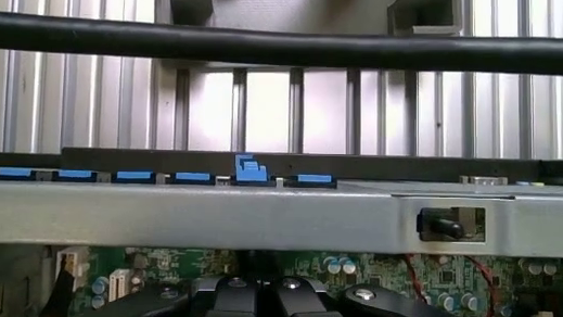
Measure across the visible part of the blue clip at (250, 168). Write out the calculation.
Actual size ≈ 1.1 cm
Opposite edges: (235, 168), (265, 168)
Size in pixels = 265 − 235 = 30 px
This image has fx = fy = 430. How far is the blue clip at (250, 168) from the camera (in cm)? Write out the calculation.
Depth = focal length × actual size / size in pixels = 430 × 1.1 / 30 = 15.8 cm
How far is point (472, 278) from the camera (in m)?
0.27
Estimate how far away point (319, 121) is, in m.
0.29
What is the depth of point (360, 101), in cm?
29.6
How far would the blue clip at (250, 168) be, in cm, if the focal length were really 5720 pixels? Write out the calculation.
Depth = focal length × actual size / size in pixels = 5720 × 1.1 / 30 = 209.7 cm
